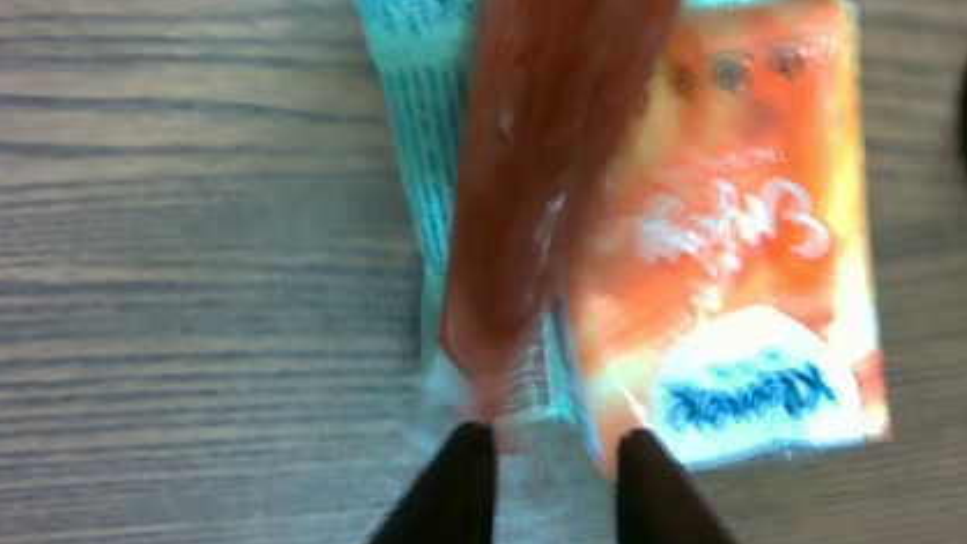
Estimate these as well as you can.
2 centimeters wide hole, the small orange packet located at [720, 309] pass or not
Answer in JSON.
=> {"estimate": false}
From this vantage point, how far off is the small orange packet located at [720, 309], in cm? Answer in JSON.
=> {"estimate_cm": 12.3}
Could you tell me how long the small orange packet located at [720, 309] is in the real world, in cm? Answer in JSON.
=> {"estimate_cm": 7.4}
